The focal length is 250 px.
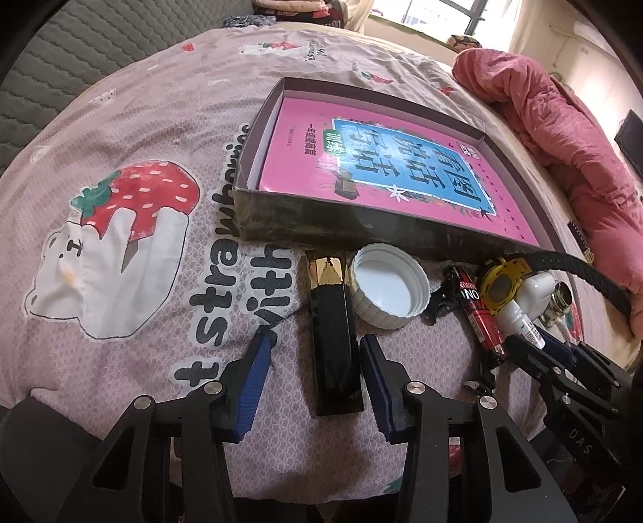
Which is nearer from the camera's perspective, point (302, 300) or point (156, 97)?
point (302, 300)

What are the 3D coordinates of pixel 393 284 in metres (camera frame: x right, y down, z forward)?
(0.045, 0.005, 0.144)

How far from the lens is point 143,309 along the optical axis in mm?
110

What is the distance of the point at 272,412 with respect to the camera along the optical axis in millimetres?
105

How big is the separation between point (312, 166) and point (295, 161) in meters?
0.014

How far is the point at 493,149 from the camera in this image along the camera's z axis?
10.21 inches

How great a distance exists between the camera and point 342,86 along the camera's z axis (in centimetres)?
24.1

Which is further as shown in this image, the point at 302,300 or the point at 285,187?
the point at 285,187

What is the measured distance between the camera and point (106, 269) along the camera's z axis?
4.47 inches

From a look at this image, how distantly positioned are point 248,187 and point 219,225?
2.9 centimetres

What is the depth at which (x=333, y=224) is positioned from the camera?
0.136 metres

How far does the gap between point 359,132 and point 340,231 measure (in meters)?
0.154

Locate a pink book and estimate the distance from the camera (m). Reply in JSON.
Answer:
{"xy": [386, 161], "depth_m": 0.205}

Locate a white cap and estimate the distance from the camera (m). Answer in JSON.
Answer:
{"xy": [388, 286], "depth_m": 0.143}

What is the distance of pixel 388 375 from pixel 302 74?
443 mm

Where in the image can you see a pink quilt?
[563,133]

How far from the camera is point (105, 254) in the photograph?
117 mm

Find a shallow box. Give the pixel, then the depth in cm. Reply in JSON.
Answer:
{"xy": [322, 229], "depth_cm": 14.0}

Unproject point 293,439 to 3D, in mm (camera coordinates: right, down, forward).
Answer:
(-12, 80, 102)

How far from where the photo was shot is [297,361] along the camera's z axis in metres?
0.119

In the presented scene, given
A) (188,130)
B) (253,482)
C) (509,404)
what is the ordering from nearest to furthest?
(253,482)
(509,404)
(188,130)
